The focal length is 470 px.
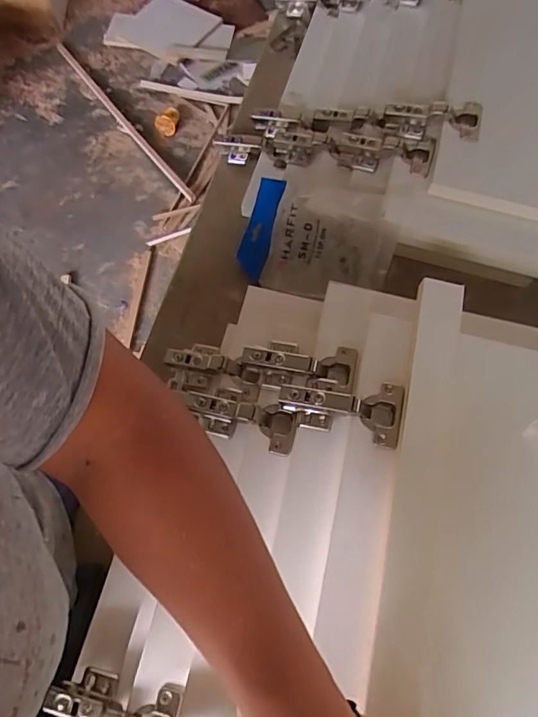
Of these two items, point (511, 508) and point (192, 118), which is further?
point (192, 118)

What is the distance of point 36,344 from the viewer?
0.674 ft

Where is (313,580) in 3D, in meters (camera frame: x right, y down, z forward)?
(0.040, 0.201, 0.429)

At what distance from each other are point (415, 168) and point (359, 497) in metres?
0.397

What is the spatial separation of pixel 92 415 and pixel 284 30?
0.826m

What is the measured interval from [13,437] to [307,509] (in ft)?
0.970

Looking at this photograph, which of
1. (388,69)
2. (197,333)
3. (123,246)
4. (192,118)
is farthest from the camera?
(192,118)

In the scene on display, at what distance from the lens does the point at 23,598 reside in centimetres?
31.3

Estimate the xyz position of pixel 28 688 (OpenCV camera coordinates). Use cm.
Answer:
(-15.6, 21.5, 30.7)

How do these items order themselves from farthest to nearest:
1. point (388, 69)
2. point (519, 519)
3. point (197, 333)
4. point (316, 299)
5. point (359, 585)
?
point (388, 69) > point (197, 333) > point (316, 299) > point (519, 519) > point (359, 585)

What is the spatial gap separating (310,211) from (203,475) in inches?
16.31

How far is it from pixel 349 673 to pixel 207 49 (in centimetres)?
214.1

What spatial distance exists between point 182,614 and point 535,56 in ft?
3.203

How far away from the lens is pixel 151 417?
0.246m

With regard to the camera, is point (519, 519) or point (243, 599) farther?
point (519, 519)

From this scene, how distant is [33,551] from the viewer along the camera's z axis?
34.8 centimetres

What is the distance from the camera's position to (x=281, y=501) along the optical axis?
454 millimetres

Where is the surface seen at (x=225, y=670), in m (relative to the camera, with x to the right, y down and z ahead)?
(-0.024, 0.169, 0.255)

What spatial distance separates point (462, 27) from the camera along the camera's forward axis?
767 millimetres

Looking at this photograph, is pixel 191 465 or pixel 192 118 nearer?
pixel 191 465

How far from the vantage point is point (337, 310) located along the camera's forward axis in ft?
1.617

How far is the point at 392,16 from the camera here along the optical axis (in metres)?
0.785

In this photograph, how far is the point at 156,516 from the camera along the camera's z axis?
24.4 centimetres
